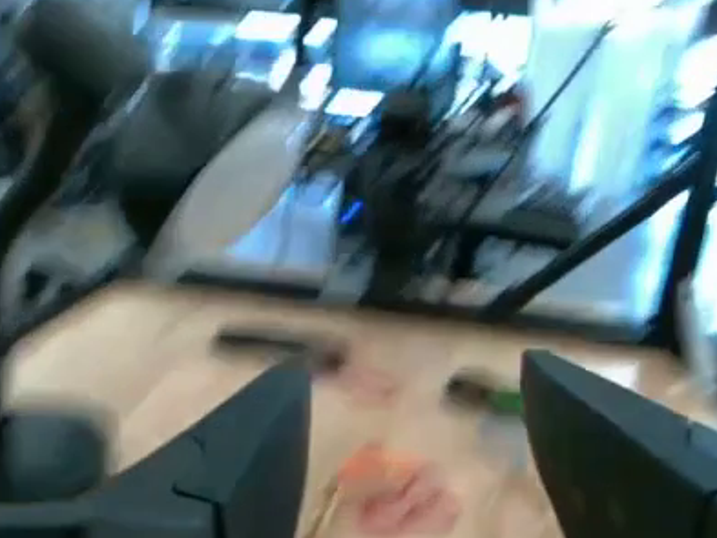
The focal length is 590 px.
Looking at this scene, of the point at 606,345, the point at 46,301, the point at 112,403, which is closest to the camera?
the point at 112,403

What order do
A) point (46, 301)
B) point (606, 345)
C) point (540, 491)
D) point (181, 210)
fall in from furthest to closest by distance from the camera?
point (606, 345) > point (46, 301) > point (540, 491) > point (181, 210)

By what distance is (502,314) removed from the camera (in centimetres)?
76.9

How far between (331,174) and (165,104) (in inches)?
13.53

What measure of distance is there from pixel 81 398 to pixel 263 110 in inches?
13.49

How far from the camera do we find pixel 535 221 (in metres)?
1.150

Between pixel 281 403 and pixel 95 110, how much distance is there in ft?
0.927

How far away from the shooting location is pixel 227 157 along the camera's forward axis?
27.6 centimetres

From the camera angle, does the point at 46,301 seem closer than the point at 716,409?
No

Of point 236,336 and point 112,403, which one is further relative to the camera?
point 236,336

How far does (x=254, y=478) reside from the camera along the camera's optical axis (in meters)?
0.069

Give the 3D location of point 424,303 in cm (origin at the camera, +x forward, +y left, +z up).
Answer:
(77.3, -8.5, -4.5)

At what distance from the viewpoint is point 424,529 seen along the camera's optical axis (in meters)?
0.392

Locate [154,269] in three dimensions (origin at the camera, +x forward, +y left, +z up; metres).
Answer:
(0.302, 0.105, 0.000)

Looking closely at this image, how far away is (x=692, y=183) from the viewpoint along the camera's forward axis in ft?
2.260

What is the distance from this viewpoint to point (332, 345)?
2.159 feet

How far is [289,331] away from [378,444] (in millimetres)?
234

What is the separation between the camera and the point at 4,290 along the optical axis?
0.380 metres

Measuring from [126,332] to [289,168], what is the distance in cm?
39.1

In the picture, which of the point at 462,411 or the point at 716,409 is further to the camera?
the point at 716,409

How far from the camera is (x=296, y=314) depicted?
29.08 inches

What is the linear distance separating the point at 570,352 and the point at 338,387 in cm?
31.1

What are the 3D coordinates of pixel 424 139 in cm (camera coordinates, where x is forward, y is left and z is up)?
(62.9, -7.0, 13.8)
